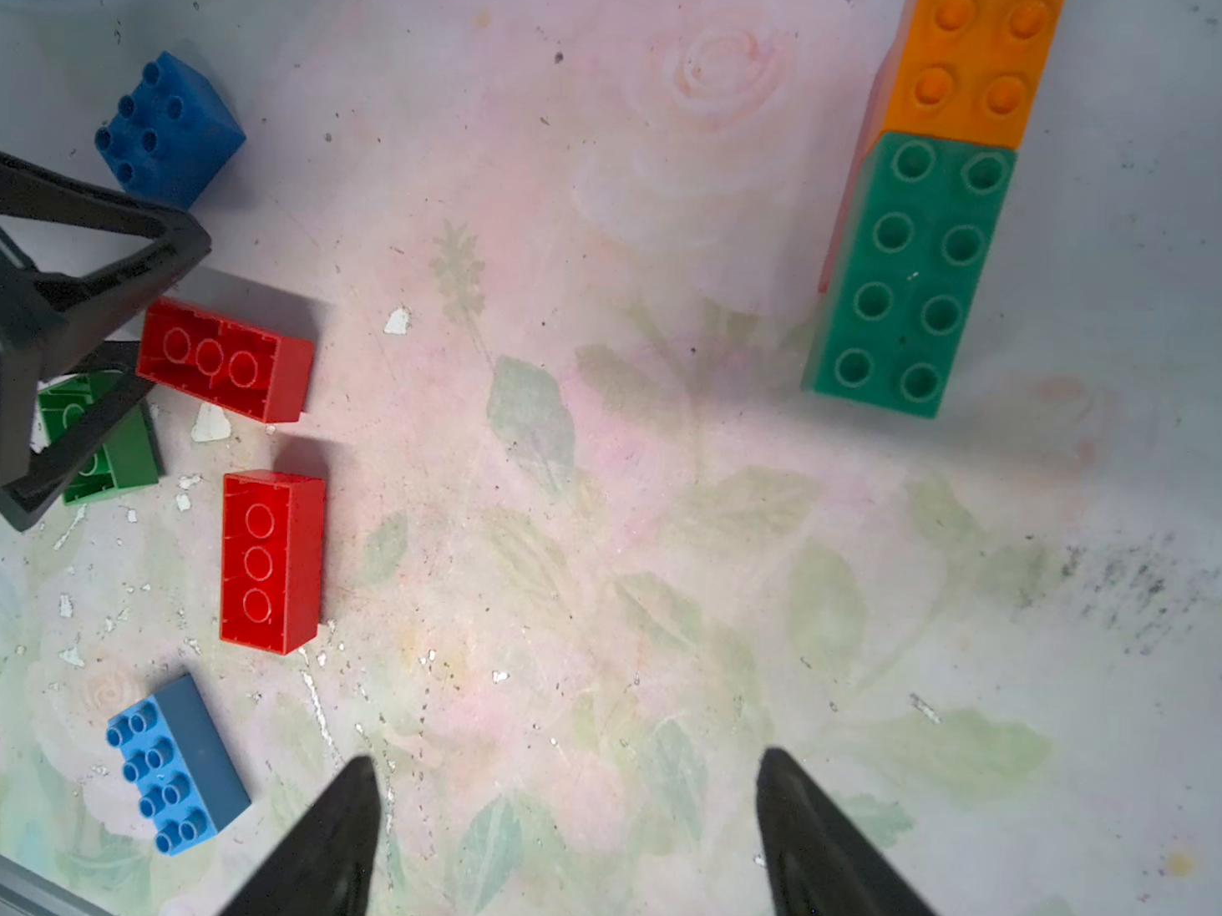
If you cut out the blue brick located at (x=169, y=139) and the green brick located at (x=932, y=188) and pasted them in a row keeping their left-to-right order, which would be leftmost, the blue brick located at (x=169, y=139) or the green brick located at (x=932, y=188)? the blue brick
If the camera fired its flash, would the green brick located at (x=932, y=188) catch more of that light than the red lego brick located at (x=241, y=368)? yes
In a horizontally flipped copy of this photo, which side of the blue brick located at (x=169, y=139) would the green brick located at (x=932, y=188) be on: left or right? left
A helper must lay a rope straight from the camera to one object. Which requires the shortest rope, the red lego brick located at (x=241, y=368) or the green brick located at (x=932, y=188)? the green brick
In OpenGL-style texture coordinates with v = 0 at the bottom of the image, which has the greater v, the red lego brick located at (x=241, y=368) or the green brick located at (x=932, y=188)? the green brick
